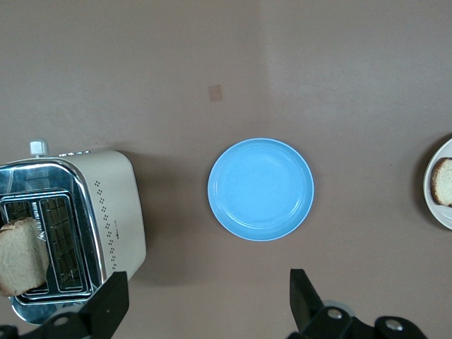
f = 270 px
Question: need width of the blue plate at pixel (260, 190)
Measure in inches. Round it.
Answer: Something like 8 inches.

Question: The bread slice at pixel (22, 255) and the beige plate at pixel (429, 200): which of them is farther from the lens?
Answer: The beige plate is more distant.

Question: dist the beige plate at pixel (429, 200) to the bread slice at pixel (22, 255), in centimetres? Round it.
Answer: ~67 centimetres

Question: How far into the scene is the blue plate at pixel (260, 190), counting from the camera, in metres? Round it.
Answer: 0.53 metres.

